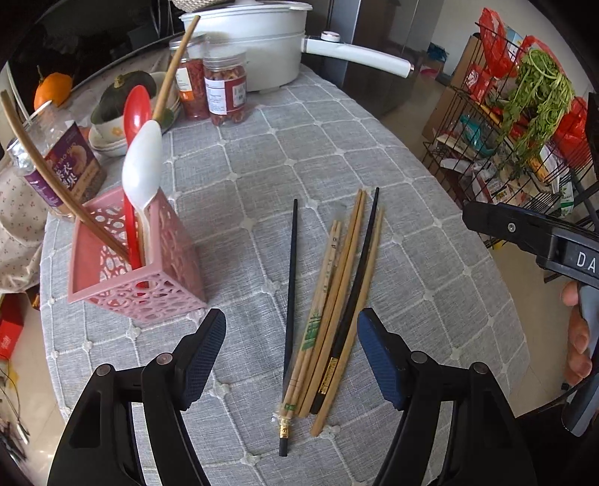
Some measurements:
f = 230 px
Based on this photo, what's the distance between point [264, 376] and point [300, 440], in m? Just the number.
0.07
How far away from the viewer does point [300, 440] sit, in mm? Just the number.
145
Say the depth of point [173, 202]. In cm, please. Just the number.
24
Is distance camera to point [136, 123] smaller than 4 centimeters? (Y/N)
N.
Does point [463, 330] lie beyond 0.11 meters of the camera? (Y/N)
Y.
